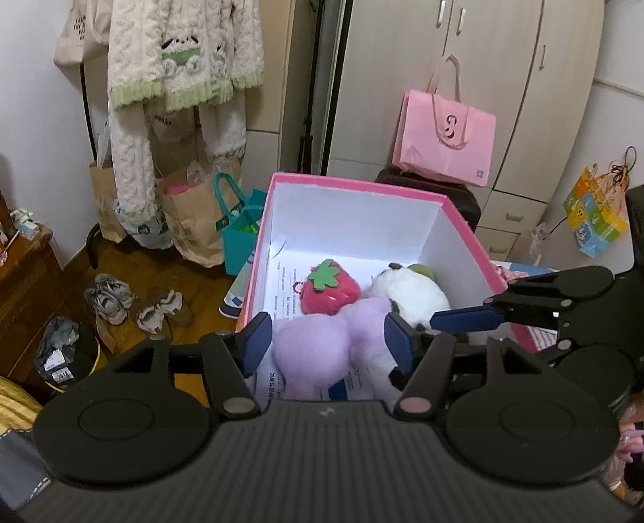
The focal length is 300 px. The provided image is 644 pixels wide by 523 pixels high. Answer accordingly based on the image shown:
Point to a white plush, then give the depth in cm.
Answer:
[411,294], 25.2 cm

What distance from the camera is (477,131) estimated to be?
2.716ft

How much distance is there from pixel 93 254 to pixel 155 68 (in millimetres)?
1004

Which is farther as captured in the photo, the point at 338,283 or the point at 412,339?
the point at 338,283

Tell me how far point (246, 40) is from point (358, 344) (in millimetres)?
923

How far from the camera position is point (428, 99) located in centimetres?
82.0

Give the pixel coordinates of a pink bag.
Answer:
(443, 141)

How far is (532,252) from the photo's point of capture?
1.101 metres

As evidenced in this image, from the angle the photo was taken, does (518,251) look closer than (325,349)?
No

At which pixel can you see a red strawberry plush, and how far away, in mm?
(330, 288), 288 mm

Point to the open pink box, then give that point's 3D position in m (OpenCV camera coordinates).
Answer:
(354, 183), at (0.032, -0.070, 0.318)

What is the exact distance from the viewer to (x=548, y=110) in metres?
0.820

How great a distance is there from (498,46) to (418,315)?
100.9cm

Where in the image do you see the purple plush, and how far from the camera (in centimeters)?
(322, 346), 20.2 centimeters

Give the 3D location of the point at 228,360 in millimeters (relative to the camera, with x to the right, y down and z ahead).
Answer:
(-29, 34, 83)

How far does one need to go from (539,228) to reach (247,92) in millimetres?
1356

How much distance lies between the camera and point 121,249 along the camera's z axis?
1205mm

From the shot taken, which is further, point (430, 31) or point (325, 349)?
point (430, 31)

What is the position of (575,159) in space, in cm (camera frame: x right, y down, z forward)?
(106.0, -37.4, 89.7)

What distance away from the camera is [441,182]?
0.936 metres

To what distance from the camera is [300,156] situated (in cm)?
127.8

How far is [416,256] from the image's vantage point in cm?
38.2
